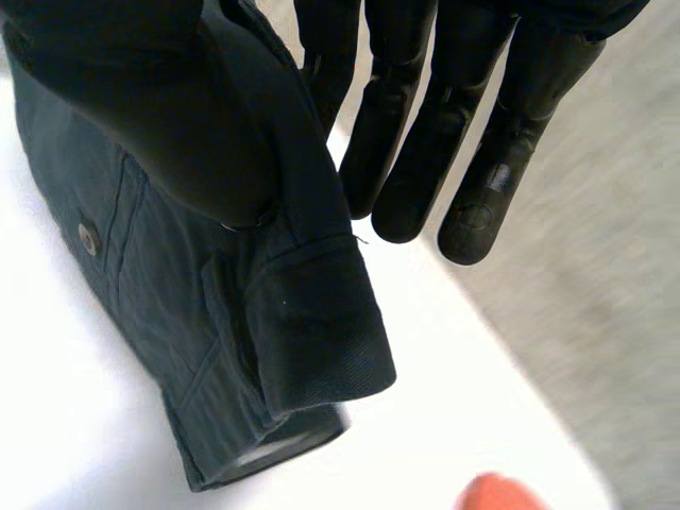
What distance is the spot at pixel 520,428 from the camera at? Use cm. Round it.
59 cm
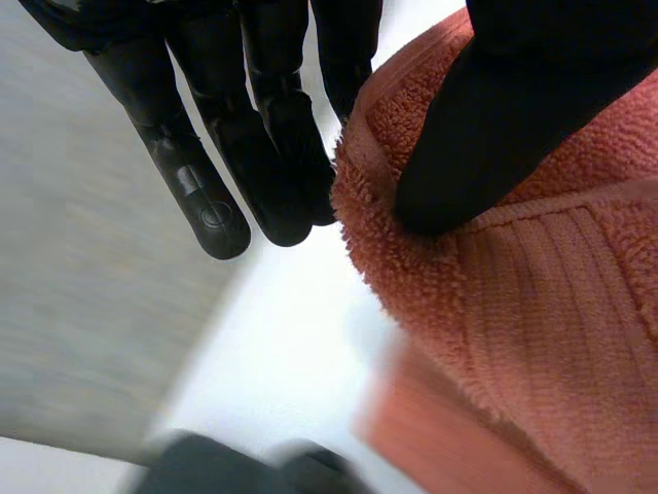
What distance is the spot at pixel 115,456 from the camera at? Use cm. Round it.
59 cm
